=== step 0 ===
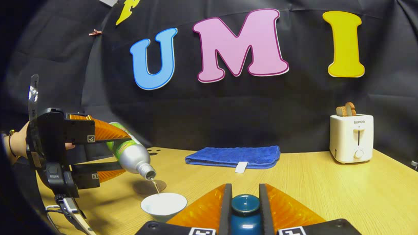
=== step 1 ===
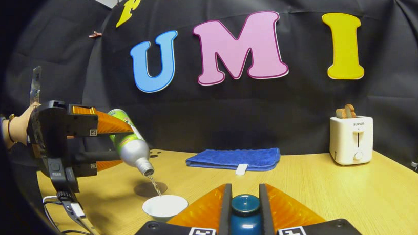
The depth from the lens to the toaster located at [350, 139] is thirty-two centimetres.
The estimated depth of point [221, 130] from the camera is seventy-two centimetres.
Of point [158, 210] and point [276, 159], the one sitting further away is point [276, 159].
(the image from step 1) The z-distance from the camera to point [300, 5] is forty-three centimetres.
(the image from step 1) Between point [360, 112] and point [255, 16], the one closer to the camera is point [360, 112].
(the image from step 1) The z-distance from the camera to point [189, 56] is seventy-two centimetres.
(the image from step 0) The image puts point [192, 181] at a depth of forty-six centimetres.
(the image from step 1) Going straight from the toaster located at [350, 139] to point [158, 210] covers forty-nine centimetres.
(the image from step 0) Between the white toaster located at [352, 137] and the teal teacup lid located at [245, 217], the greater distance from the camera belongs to the white toaster.
